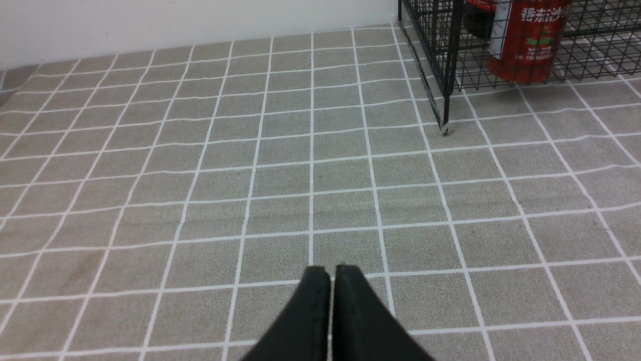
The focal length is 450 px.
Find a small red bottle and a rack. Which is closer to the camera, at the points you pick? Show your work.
Small red bottle: pixel (531, 20), depth ≈ 33.2 cm
Rack: pixel (599, 48), depth ≈ 46.8 cm
Compare the depths: 33.2 < 46.8
Closer: small red bottle
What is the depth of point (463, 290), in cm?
27.4
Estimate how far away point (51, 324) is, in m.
0.28
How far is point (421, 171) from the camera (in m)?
0.36
